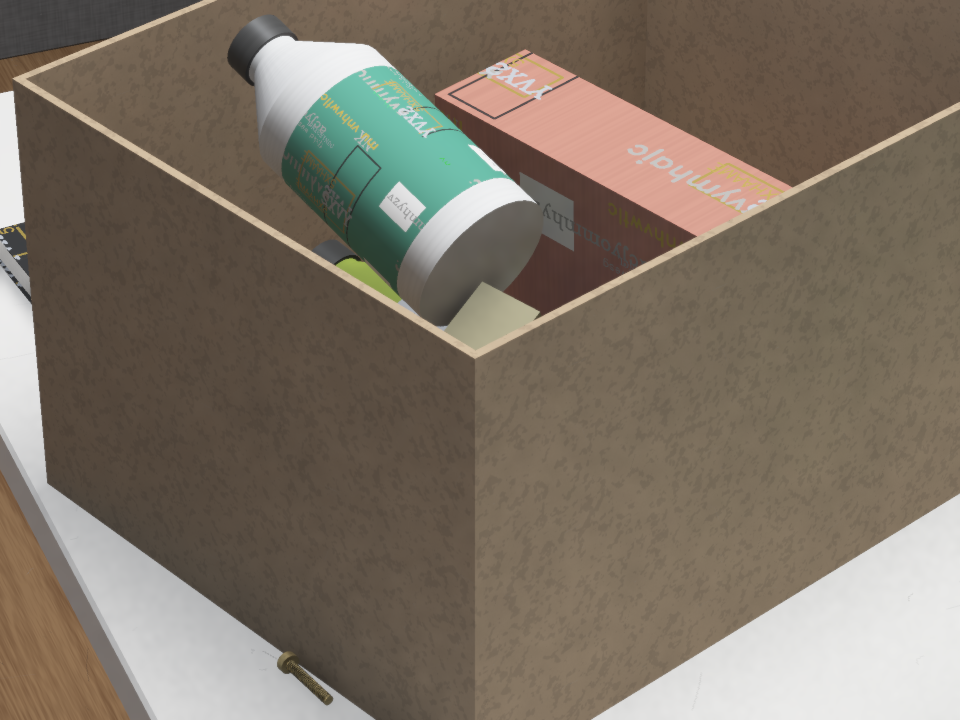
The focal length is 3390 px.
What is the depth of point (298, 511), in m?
1.449
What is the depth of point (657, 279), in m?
1.368
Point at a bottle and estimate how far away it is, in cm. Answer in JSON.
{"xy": [385, 169], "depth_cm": 142.6}
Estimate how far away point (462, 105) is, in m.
1.595
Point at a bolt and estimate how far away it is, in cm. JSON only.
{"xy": [293, 667], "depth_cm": 148.8}
